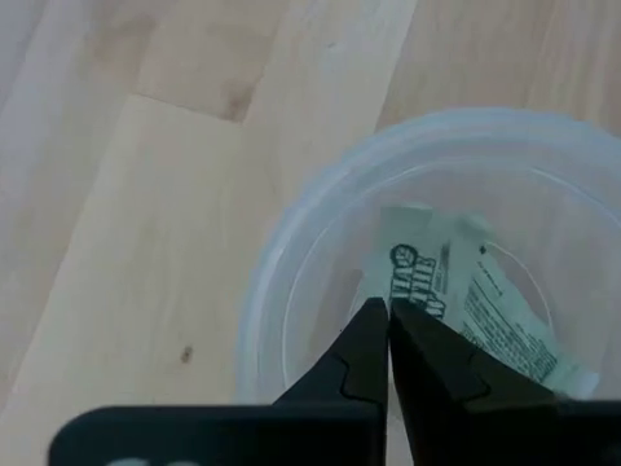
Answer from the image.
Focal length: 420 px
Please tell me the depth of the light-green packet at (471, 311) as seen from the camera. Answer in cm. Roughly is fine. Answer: approximately 12 cm
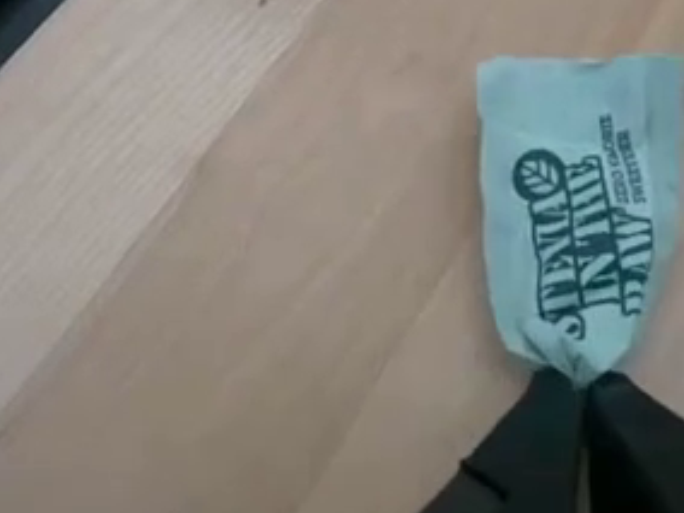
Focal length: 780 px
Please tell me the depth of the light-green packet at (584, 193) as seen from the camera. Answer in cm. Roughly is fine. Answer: approximately 11 cm
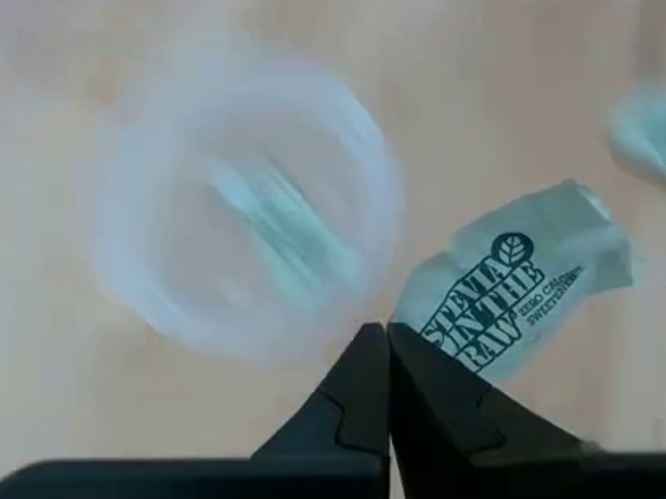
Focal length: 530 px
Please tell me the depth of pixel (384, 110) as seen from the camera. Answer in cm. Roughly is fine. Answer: approximately 23 cm
